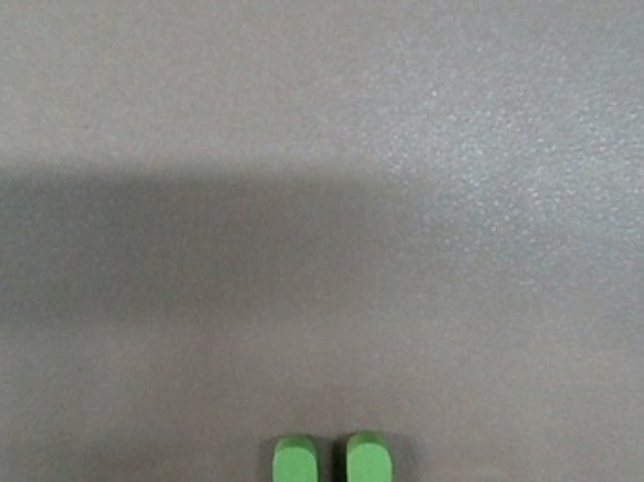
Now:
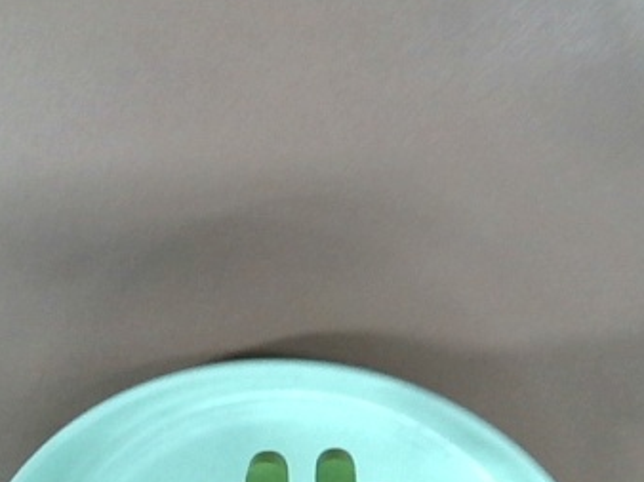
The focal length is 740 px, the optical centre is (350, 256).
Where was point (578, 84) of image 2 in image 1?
out of view
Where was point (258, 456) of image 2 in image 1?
moved
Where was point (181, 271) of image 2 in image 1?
out of view
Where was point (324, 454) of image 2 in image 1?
moved
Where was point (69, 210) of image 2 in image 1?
out of view
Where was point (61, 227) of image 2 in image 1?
out of view
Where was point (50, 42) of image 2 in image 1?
out of view
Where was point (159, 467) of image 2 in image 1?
out of view
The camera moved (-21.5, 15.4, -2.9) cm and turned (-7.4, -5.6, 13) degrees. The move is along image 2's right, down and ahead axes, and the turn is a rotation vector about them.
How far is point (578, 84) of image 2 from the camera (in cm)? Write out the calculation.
Match in image 1: out of view, so can't triangulate
Estimated depth ≈ 20.8 cm
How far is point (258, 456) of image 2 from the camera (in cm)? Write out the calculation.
Match in image 1: it moved, so can't triangulate
Estimated depth ≈ 15.7 cm
